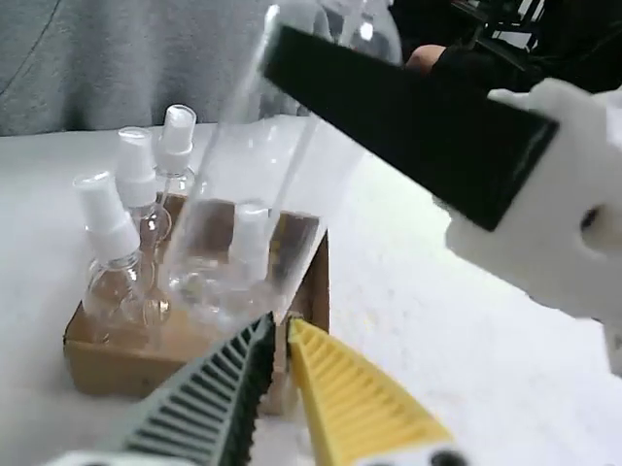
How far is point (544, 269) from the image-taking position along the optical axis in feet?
0.347

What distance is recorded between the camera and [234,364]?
0.342 feet

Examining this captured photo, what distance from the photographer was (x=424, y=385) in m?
0.327

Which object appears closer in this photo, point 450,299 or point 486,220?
point 486,220

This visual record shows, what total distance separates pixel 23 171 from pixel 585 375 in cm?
54.3

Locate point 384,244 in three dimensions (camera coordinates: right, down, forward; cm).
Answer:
(7.2, 0.8, 43.4)

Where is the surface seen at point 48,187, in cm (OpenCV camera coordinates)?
(-25.5, -4.7, 42.5)

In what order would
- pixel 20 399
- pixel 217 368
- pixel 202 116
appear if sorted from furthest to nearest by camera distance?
pixel 202 116
pixel 20 399
pixel 217 368

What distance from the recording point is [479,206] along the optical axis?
10.4 cm

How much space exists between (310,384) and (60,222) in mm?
373

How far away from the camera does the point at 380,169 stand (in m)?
0.527

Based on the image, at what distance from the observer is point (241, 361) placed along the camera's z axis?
10.4 centimetres

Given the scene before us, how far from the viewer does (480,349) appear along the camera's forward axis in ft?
1.174

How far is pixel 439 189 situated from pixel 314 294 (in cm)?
27.7

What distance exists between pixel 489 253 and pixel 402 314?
10.69 inches

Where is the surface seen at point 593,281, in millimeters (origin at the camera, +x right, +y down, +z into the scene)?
(65, 10, 102)

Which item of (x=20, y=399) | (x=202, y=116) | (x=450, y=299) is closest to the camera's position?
(x=20, y=399)

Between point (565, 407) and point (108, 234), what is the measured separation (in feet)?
1.114

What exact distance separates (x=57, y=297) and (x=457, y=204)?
332 mm

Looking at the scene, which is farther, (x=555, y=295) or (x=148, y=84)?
(x=148, y=84)

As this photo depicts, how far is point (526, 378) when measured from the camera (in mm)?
345

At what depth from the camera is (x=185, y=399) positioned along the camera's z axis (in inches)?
3.52

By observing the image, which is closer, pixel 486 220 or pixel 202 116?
pixel 486 220
